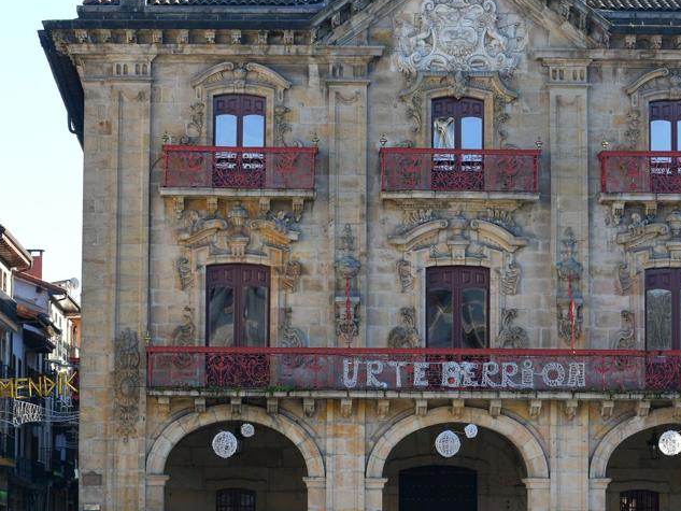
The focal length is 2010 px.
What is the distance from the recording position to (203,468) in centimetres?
4096

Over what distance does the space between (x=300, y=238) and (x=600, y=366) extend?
6297 millimetres

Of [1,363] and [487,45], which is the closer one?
[487,45]

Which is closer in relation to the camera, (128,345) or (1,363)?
(128,345)

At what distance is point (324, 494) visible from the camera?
38.5 metres

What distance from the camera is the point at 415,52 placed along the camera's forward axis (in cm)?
3994

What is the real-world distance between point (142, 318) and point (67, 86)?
23.8ft

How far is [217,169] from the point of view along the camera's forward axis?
39006mm

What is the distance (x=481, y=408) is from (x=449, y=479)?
2938 mm

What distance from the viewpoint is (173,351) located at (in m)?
38.3

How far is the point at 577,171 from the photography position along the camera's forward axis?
39798 millimetres

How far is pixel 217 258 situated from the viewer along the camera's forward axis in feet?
128

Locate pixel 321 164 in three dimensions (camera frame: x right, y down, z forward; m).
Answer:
(-0.38, -1.80, 39.52)

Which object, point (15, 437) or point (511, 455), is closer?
point (511, 455)

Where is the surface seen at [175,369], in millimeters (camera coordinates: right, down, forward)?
(-3146, 2180, 38307)

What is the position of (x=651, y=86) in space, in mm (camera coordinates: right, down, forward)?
(6192, -3368, 40162)

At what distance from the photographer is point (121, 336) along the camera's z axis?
3866 cm

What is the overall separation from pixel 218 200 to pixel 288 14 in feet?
13.2

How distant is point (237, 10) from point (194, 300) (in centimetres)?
583

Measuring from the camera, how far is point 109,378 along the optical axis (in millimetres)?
38544

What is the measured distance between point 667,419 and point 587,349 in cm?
203
